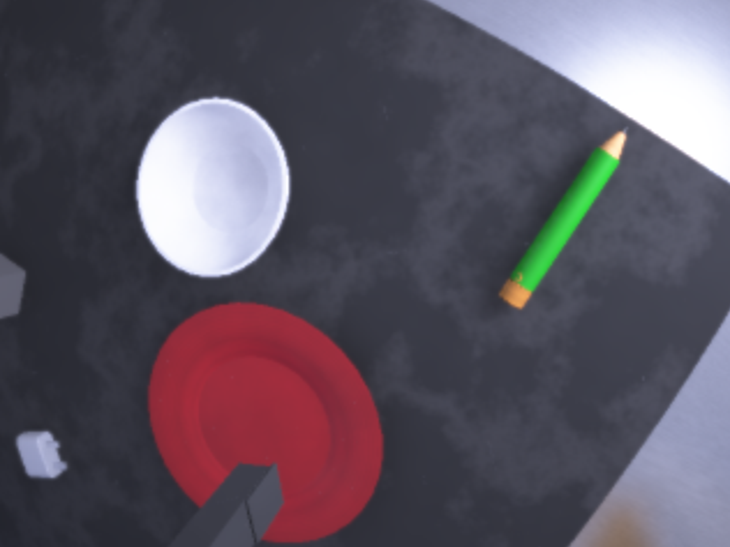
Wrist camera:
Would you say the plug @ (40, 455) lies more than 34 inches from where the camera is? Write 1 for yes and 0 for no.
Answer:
0
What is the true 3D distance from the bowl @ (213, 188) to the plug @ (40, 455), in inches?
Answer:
12.8 inches
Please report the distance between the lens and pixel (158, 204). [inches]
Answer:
17.0 inches
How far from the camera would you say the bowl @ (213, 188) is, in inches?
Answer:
17.4 inches
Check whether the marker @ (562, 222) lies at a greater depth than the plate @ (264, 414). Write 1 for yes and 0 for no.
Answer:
0
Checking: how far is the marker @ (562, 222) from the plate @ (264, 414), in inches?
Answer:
10.7 inches
